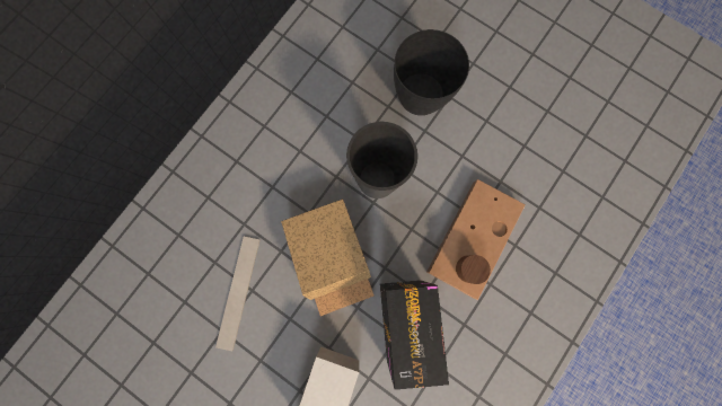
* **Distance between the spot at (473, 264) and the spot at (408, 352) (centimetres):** 12.4
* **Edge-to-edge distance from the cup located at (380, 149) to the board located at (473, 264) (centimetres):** 8.0
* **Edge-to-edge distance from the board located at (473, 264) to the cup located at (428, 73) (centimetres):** 9.6
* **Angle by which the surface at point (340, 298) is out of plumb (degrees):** 90
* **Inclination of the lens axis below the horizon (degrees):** 81
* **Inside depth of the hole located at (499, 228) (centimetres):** 0.5
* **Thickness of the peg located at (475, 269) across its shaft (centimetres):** 3.2
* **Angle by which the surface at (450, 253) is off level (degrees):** 0
